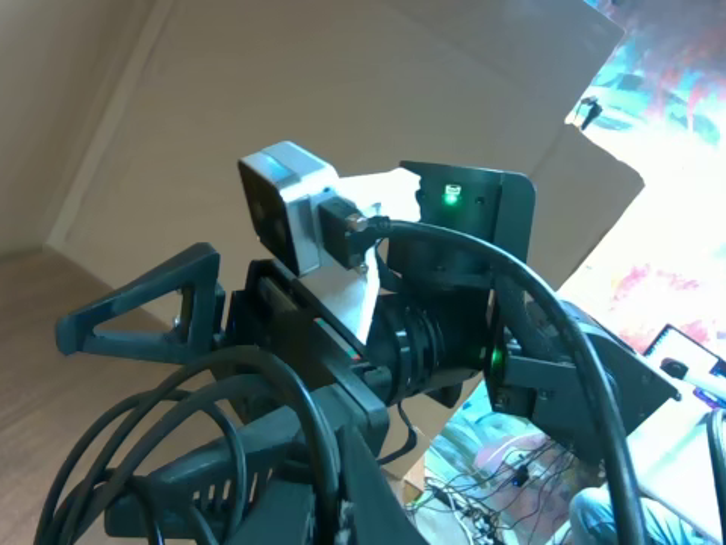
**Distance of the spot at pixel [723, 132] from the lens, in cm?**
The camera is 207.2 centimeters from the spot at pixel [723, 132].

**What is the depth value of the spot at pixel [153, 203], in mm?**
Roughly 833 millimeters from the viewpoint.

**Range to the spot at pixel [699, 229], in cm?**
Around 216.8 centimeters.

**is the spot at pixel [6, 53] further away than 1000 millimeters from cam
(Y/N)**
N

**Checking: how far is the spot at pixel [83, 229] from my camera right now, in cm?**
Its depth is about 86.0 centimeters.

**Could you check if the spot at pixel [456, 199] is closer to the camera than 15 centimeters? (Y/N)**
N

